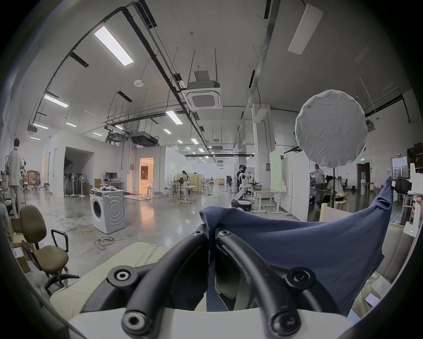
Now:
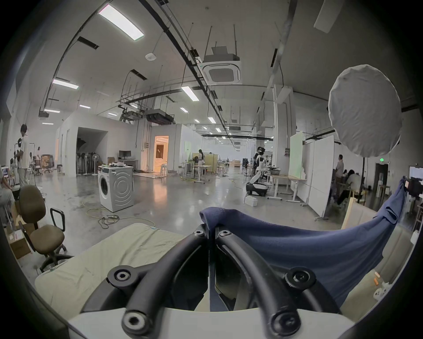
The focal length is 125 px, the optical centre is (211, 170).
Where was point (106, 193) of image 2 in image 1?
[99, 216]
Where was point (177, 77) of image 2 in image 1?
[161, 101]
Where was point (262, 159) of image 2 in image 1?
[244, 176]
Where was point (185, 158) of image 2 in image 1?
[170, 179]
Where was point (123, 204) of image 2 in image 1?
[116, 227]
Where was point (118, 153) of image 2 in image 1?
[104, 175]
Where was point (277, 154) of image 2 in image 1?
[259, 170]
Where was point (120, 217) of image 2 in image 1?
[115, 239]
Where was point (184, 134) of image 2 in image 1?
[168, 155]
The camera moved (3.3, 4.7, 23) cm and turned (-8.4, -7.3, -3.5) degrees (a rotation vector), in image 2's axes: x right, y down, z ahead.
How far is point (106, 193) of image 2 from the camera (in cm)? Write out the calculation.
Same point in image 1: (99, 216)
Lens distortion: too large to triangulate
Depth by eye ≈ 180.8 cm
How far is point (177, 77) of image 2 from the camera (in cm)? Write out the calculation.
Same point in image 1: (161, 101)
Lens distortion: too large to triangulate
Depth by eye ≈ 485.9 cm
